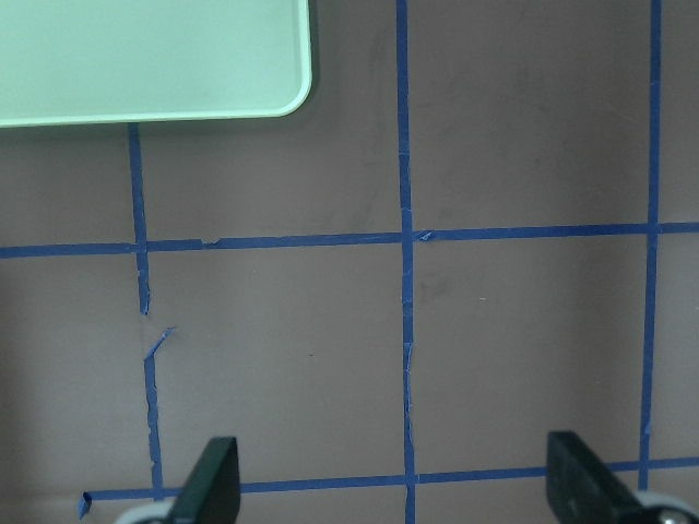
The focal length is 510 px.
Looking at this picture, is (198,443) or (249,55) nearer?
(249,55)

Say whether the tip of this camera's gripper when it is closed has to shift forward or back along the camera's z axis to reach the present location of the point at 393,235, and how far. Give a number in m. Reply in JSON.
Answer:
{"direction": "forward", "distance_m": 0.312}

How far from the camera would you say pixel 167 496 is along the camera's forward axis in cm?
48.7

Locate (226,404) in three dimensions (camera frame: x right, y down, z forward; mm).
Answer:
(-118, 134, 481)

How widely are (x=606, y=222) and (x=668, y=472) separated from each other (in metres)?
0.266

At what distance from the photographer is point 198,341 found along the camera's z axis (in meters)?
0.473

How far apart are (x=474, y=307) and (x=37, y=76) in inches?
17.47

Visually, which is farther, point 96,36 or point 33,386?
point 33,386

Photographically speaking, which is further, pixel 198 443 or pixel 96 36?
pixel 198 443

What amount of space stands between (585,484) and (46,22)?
0.519m

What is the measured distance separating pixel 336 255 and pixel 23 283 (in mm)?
286

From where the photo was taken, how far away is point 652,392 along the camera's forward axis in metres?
0.502

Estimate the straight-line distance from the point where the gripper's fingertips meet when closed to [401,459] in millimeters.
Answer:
363

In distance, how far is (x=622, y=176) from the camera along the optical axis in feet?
1.566

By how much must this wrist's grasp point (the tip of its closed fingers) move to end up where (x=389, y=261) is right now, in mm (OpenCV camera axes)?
(24, -60, 315)

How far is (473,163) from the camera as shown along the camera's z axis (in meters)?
0.469

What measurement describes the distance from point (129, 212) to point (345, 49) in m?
0.243

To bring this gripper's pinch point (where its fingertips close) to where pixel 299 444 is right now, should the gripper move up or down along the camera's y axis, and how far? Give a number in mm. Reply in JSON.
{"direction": "down", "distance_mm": 117}

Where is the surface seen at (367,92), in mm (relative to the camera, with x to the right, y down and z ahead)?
(15, -155, 458)

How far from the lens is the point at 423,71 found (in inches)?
18.04

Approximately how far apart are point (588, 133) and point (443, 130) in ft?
0.445

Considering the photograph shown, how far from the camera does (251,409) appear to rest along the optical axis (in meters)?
0.483

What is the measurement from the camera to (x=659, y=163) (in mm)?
478

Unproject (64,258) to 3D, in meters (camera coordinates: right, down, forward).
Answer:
(-0.260, -0.005, 0.459)

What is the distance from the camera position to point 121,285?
0.464 meters
